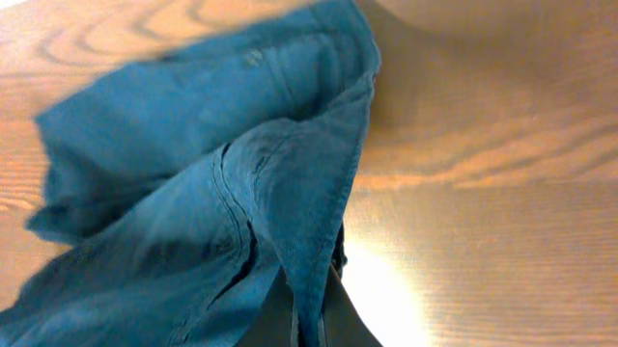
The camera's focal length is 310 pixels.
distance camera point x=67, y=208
About 45.2 cm

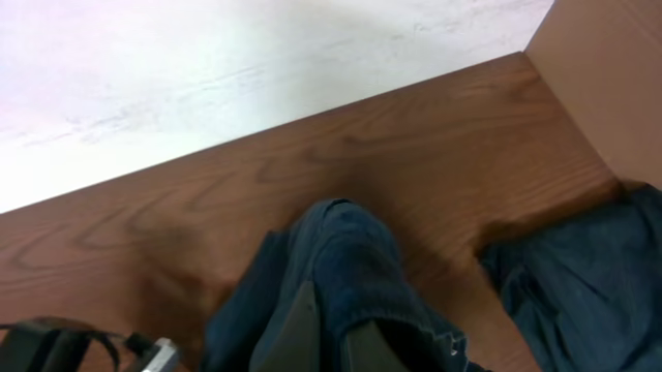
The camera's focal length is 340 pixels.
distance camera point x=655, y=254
About 44.4 cm

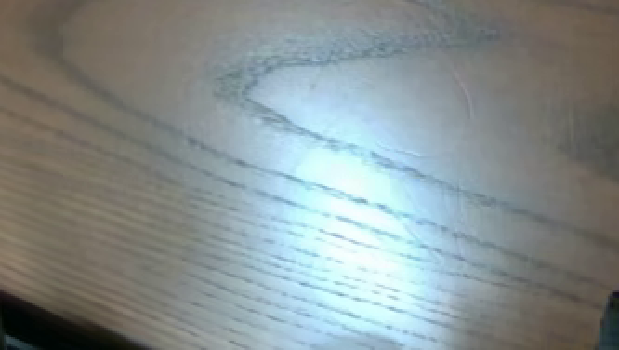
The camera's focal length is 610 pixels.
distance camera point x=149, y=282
About 30.6 cm

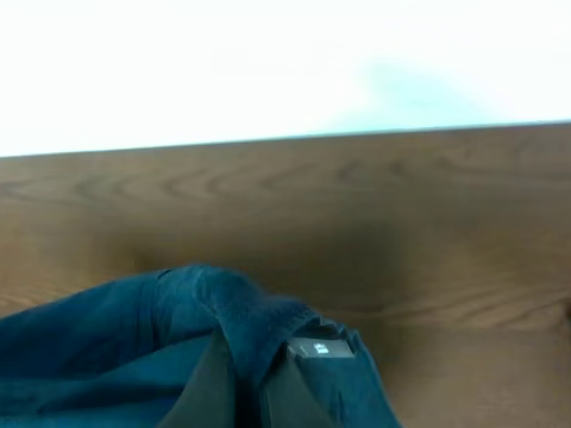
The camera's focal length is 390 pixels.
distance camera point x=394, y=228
About 64.0 cm

